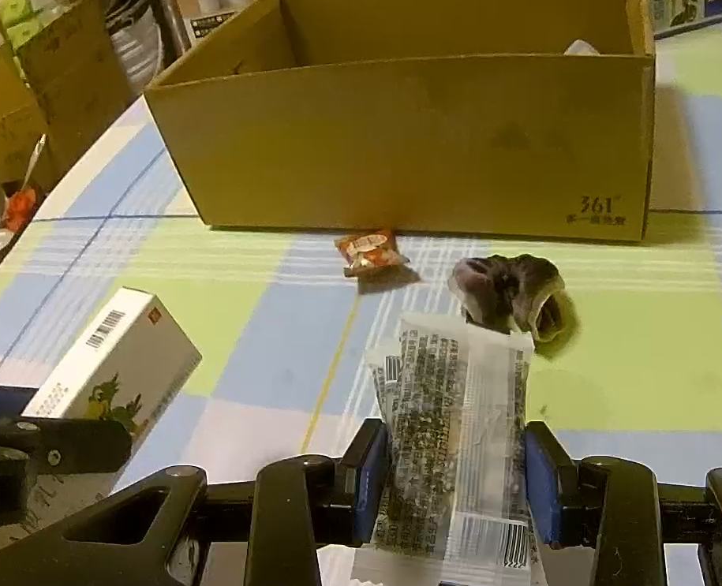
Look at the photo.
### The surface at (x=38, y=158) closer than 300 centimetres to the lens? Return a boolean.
True

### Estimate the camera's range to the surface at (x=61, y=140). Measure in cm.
The camera is separated from the surface at (x=61, y=140) by 122.4 centimetres.

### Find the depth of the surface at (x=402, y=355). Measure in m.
The z-distance from the camera to the surface at (x=402, y=355) is 0.151 metres.

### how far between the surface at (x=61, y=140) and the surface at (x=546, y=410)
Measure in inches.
Straight-line distance, the surface at (x=61, y=140) to the surface at (x=546, y=410): 51.2 inches.

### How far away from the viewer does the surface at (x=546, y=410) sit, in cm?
Looking through the camera, the surface at (x=546, y=410) is about 28.5 centimetres away.

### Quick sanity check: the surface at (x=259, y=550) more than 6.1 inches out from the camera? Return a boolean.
False

